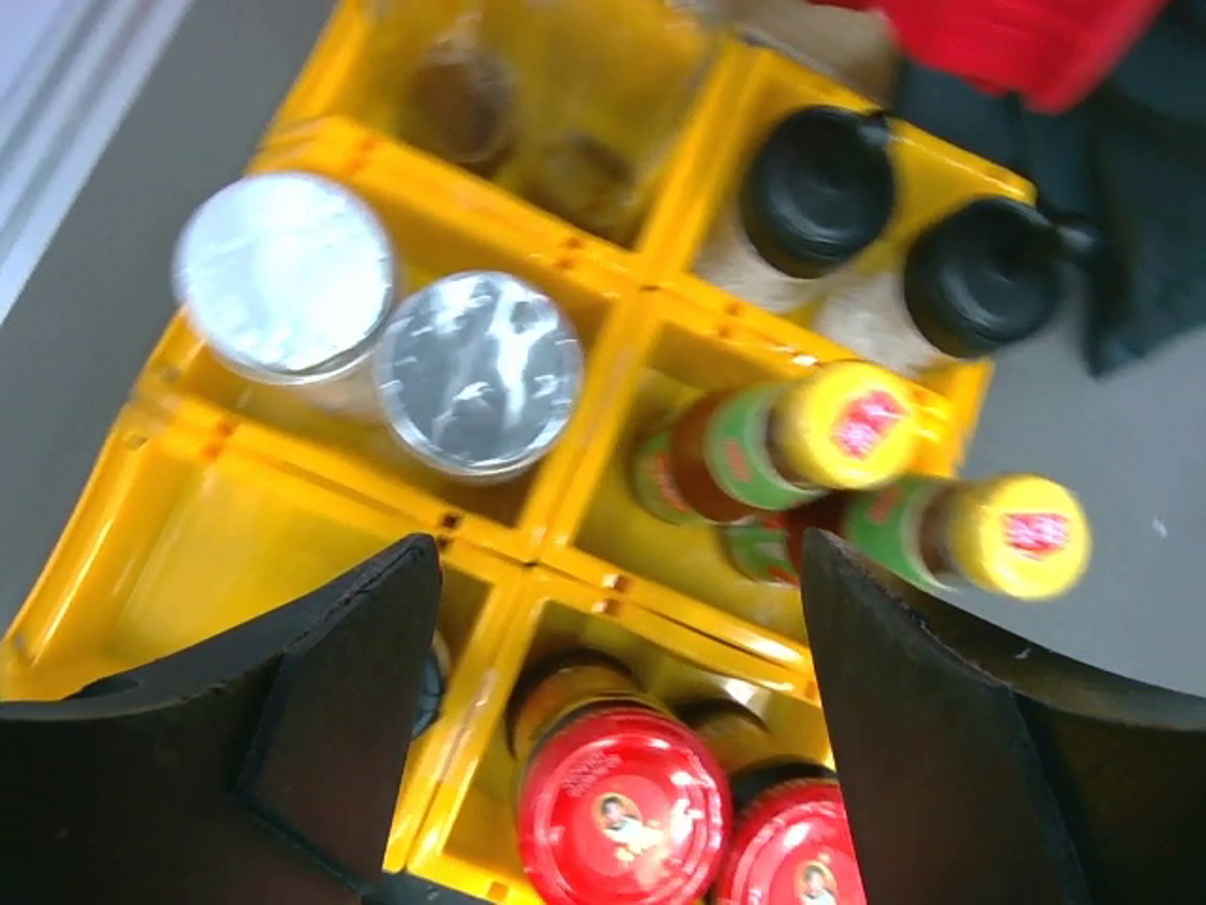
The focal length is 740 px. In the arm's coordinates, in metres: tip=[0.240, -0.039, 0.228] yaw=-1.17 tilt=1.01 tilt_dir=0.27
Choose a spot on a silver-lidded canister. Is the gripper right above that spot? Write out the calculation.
Silver-lidded canister: pixel (479, 357)
Going straight down, the gripper lands at: (549, 546)
Offset right in the image: about -0.028 m
Offset up in the image: about 0.054 m
Image right, in the arm's axes = (cos(yaw), sin(yaw)) = (cos(-1.17), sin(-1.17)) = (0.390, -0.921)
Image up, in the arm's axes = (-sin(yaw), cos(yaw)) = (0.921, 0.390)
Move = offset right * image right + offset up * image up = -0.028 * (0.390, -0.921) + 0.054 * (0.921, 0.390) = (0.039, 0.047) m
Target = tip + move = (0.240, -0.039) + (0.039, 0.047) = (0.279, 0.008) m
Length of the move = sqrt(0.039^2 + 0.047^2) = 0.061 m
Lined up (within 0.02 m)? 0.061 >= 0.02, so no
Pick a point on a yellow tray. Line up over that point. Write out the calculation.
Yellow tray: pixel (466, 853)
Going straight down, the gripper lands at: (549, 546)
Offset right in the image: about -0.029 m
Offset up in the image: about -0.113 m
Image right, in the arm's axes = (cos(yaw), sin(yaw)) = (cos(-1.17), sin(-1.17)) = (0.390, -0.921)
Image up, in the arm's axes = (-sin(yaw), cos(yaw)) = (0.921, 0.390)
Move = offset right * image right + offset up * image up = -0.029 * (0.390, -0.921) + (-0.113) * (0.921, 0.390) = (-0.115, -0.017) m
Target = tip + move = (0.240, -0.039) + (-0.115, -0.017) = (0.125, -0.056) m
Length of the move = sqrt((-0.115)^2 + (-0.017)^2) = 0.116 m
Lined up to begin with (within 0.02 m)? 0.116 >= 0.02, so no
